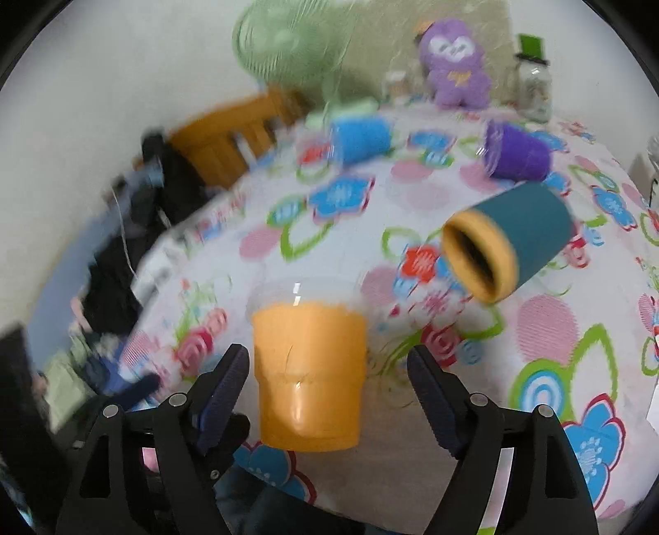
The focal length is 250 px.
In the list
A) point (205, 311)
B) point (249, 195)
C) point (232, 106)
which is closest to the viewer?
point (205, 311)

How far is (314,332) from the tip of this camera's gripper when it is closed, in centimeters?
2.4

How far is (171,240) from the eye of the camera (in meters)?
0.513

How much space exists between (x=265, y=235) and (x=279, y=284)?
8.3 centimetres

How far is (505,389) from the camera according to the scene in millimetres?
118

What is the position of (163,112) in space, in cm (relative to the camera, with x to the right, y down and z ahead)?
(-62.8, -64.7, 64.9)

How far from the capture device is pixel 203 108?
0.631 m

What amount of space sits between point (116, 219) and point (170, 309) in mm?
1061

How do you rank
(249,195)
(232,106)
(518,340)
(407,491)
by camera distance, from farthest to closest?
(232,106) → (249,195) → (518,340) → (407,491)

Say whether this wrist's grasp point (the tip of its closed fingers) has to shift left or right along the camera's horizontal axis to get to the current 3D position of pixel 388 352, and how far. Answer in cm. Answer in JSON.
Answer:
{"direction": "right", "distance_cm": 3.9}

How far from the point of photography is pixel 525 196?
13.2 centimetres

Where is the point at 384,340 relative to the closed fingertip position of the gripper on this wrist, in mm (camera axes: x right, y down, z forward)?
(38, 3, 38)

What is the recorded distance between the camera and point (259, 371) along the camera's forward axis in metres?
0.116

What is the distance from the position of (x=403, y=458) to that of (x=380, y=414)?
33mm

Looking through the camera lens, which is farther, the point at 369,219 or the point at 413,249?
the point at 369,219

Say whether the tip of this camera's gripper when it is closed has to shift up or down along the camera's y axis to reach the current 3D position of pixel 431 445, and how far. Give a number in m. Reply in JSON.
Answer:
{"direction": "down", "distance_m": 0.059}

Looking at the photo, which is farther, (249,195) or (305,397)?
(249,195)

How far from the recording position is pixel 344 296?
19.9 centimetres

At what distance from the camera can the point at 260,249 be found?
0.891 ft

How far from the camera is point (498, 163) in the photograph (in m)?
0.195

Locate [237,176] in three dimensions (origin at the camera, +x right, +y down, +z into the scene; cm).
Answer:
(-33.8, -39.2, 84.3)

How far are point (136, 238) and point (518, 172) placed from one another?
110.9 centimetres

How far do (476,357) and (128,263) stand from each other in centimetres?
103.9

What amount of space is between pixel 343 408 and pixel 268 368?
4.0cm

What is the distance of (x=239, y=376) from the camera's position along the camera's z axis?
9.8cm

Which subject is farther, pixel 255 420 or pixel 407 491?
pixel 255 420

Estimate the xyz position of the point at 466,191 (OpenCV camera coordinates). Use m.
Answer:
(0.146, -0.095, 0.227)
